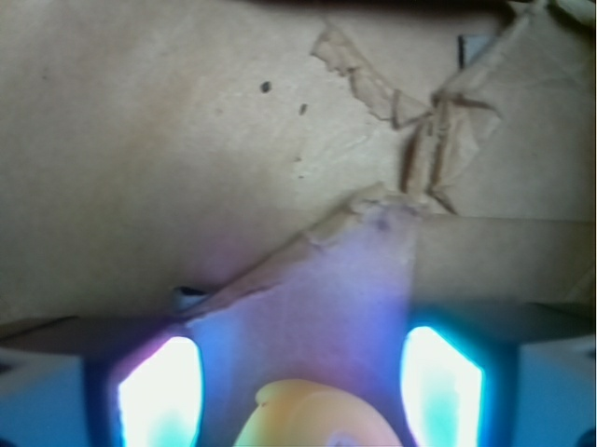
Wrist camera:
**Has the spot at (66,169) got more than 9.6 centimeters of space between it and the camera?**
No

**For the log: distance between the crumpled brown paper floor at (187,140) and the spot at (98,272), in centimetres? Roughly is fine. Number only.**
3

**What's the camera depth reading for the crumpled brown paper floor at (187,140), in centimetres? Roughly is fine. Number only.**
6

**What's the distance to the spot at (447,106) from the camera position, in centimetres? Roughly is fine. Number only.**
6

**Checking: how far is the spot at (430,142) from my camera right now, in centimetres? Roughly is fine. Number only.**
6

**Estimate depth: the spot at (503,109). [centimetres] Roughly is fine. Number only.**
6

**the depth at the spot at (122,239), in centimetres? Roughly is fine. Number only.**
6

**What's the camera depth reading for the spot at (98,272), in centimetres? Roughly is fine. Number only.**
6

